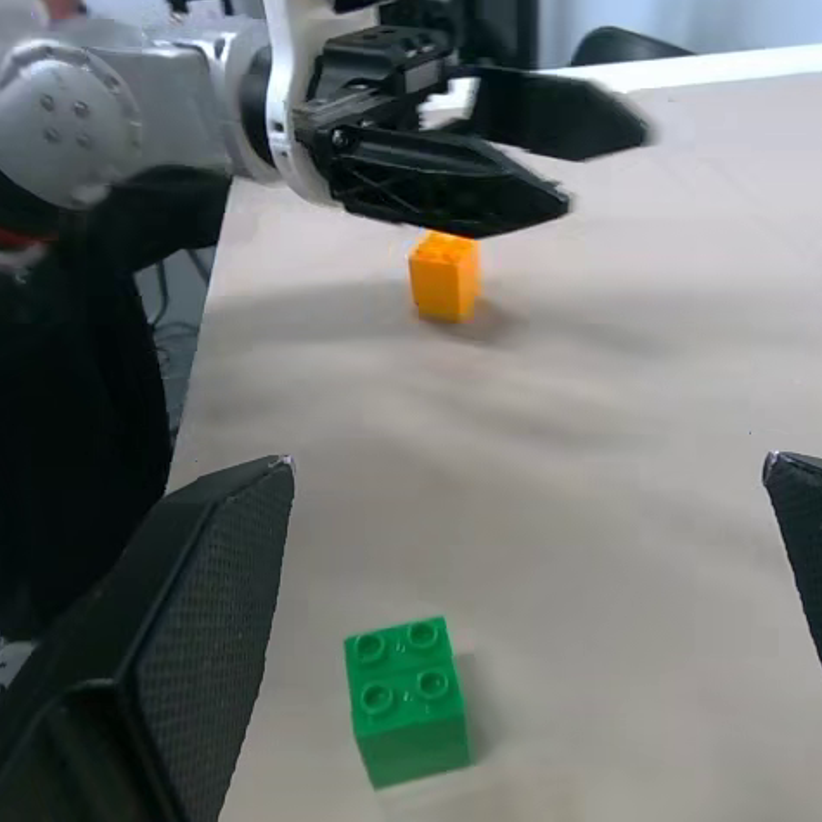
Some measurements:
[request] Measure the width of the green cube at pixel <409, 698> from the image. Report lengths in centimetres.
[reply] About 3.0 cm.
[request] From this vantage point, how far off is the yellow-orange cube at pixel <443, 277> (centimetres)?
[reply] About 36.4 cm.
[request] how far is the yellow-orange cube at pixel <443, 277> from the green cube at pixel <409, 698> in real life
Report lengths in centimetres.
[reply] About 23.3 cm.
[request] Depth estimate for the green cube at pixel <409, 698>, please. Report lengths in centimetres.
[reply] About 18.4 cm.
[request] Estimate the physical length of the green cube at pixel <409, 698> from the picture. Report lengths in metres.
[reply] About 0.044 m.
